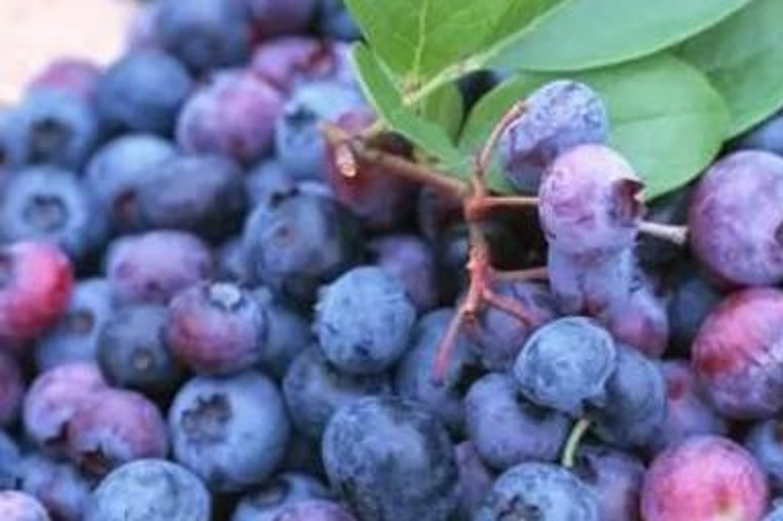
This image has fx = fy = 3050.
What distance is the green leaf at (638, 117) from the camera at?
336mm
